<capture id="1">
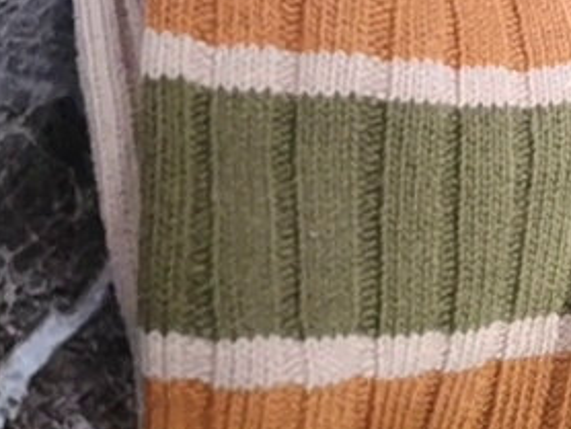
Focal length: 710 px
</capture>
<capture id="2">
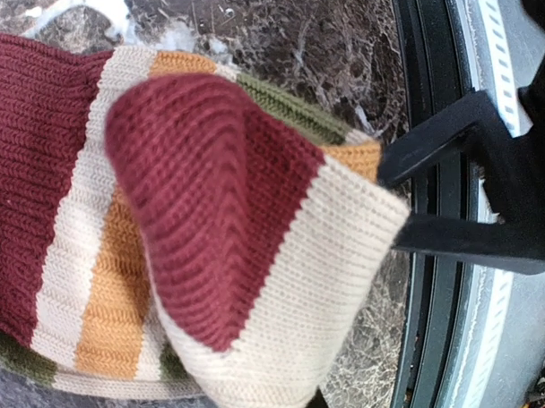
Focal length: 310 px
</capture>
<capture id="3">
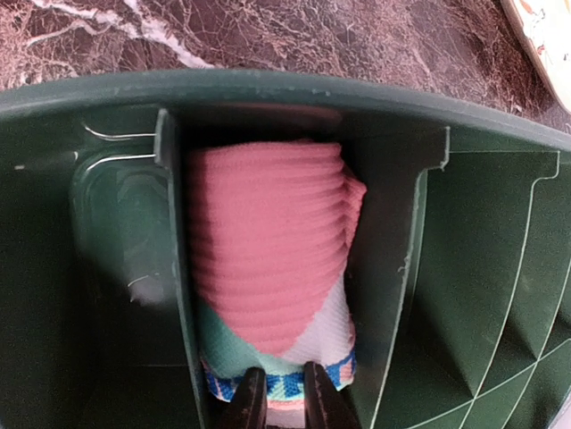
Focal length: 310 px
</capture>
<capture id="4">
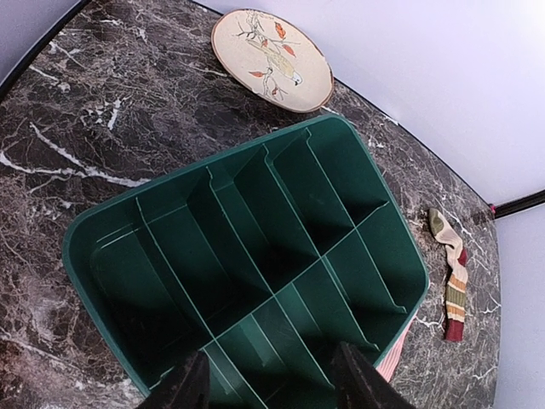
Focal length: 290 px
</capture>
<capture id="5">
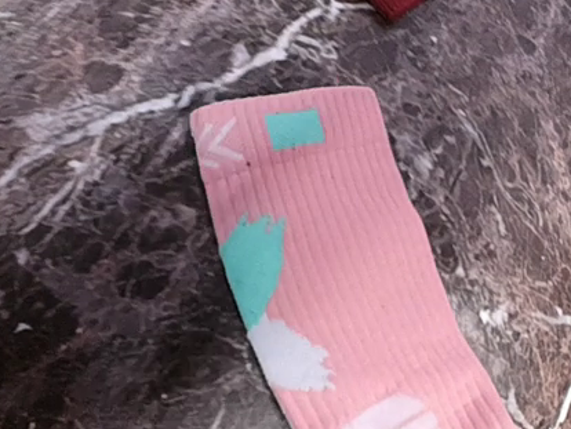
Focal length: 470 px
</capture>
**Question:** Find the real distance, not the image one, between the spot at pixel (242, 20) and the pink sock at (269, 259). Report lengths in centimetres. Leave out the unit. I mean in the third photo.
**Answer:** 10.7

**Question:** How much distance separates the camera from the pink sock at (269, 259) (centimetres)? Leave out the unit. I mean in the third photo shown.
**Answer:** 7.4

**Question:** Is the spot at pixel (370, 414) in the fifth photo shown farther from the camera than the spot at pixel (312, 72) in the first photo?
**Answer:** yes

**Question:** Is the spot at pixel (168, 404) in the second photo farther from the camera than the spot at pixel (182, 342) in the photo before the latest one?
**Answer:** no

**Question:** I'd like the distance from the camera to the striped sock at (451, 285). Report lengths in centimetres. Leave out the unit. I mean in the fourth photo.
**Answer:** 46.9

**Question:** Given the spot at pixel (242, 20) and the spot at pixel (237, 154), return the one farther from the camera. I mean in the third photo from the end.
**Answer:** spot at pixel (242, 20)

